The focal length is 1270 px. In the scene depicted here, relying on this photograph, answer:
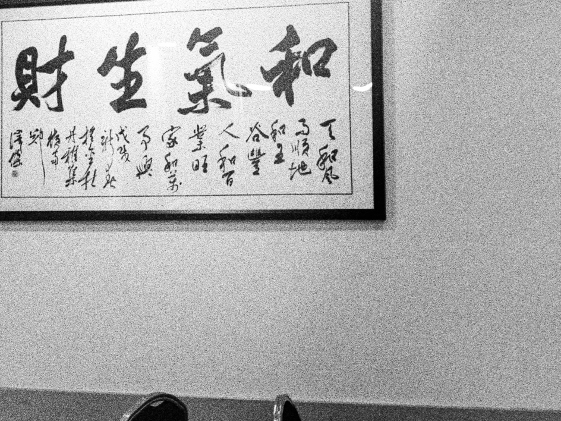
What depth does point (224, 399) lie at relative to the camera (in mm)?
4862

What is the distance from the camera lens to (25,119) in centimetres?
512

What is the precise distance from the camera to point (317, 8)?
15.8 feet

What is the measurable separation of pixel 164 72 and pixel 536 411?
6.14ft

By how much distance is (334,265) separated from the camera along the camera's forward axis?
4813mm

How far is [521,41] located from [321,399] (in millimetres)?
1497

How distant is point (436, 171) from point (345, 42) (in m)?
0.59

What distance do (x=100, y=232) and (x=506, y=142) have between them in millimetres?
1604

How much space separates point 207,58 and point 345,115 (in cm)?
59

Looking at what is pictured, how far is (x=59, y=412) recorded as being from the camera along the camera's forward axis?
198 inches

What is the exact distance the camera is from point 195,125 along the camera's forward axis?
16.2ft

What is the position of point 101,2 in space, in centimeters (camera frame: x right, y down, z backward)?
(-71, -83, -503)

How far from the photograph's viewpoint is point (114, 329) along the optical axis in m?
5.02

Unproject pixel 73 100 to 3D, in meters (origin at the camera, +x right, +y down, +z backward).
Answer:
(-0.83, -0.44, -5.08)

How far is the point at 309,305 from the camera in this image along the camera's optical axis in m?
4.83

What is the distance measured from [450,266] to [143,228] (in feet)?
3.91

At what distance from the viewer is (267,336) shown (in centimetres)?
486

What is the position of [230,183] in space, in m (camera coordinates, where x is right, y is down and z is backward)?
(-0.19, -0.10, -4.90)
